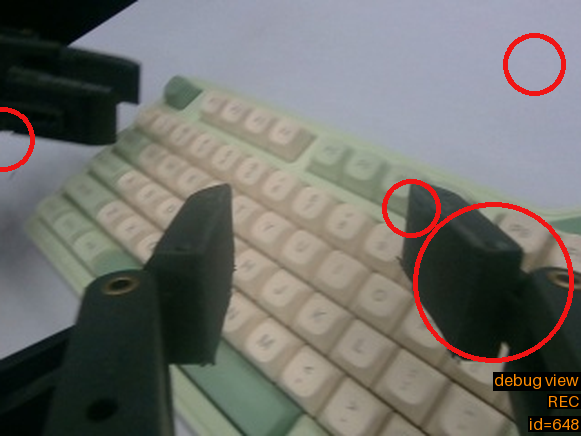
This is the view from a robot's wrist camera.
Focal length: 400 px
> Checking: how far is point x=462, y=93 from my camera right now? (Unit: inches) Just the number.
9.5
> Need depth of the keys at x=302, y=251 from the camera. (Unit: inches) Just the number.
6.4
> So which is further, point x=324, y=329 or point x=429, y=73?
point x=429, y=73
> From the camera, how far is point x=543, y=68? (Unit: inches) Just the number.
9.4
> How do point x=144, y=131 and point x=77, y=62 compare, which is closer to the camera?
point x=77, y=62
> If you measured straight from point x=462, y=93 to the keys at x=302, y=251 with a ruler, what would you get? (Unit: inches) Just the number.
6.2
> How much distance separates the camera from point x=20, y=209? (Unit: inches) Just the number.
10.5
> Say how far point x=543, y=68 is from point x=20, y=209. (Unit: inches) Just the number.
13.8
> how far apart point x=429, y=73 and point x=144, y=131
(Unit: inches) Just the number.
7.3
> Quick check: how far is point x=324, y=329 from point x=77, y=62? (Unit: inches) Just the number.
7.2
